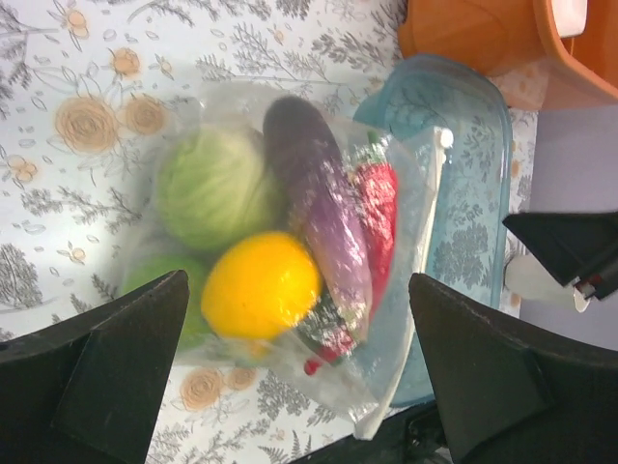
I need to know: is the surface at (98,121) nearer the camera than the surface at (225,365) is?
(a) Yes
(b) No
a
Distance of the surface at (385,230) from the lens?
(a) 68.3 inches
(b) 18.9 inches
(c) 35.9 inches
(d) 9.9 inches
d
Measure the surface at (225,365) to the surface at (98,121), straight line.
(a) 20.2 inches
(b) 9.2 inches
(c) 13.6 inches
b
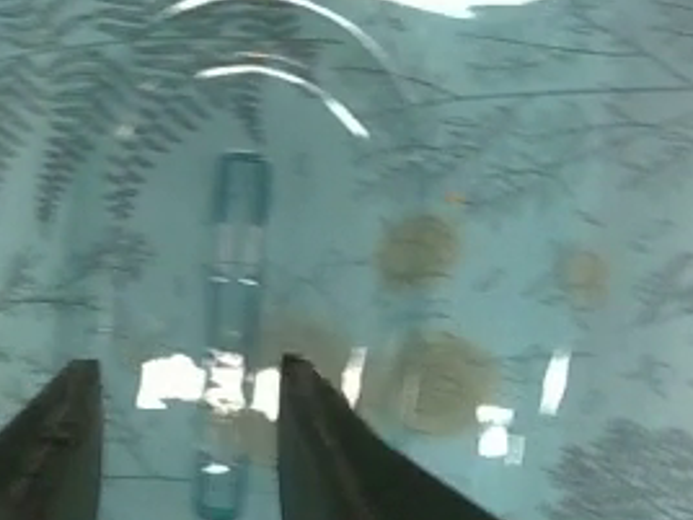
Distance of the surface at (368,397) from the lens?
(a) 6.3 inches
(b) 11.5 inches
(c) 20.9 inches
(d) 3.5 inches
b
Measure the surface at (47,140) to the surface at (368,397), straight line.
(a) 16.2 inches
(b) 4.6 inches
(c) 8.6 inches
b
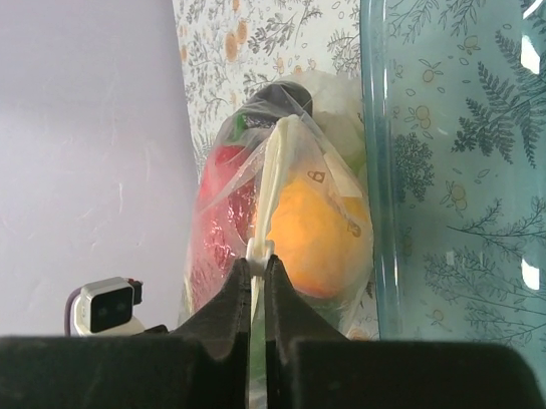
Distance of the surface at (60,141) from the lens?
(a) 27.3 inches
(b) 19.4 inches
a
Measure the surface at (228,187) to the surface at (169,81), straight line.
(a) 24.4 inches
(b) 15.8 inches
a
